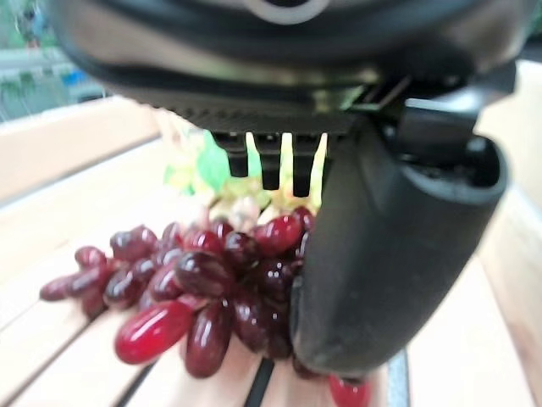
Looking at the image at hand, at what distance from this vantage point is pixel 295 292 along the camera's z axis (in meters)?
0.10

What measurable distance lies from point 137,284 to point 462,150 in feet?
0.57

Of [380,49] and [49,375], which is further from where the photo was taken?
[49,375]

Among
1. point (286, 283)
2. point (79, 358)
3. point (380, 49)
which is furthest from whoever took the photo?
point (79, 358)

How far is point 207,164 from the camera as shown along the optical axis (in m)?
0.26

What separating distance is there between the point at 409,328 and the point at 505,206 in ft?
0.54

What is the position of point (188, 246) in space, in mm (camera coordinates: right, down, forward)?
(-57, 20, 153)

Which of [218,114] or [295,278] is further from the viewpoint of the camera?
[295,278]

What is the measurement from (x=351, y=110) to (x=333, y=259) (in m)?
0.04

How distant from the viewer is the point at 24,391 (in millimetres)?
141

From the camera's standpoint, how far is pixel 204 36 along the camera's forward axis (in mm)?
42

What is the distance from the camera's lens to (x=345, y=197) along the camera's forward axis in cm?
6.2

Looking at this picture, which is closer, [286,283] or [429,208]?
[429,208]

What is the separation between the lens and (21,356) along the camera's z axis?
16.0 cm

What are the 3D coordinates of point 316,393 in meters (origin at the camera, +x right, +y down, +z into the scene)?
(0.016, 0.090, 0.127)

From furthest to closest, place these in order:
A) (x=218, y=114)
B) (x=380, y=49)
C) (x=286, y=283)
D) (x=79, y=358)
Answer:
(x=79, y=358), (x=286, y=283), (x=218, y=114), (x=380, y=49)

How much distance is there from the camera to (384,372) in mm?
133

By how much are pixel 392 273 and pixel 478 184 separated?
0.97 inches

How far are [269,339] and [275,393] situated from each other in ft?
0.13

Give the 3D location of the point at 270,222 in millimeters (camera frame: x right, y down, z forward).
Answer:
(-7, 6, 142)

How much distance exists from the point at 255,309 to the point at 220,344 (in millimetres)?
23

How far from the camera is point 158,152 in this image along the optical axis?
1.202 ft

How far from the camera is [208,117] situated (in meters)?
0.07
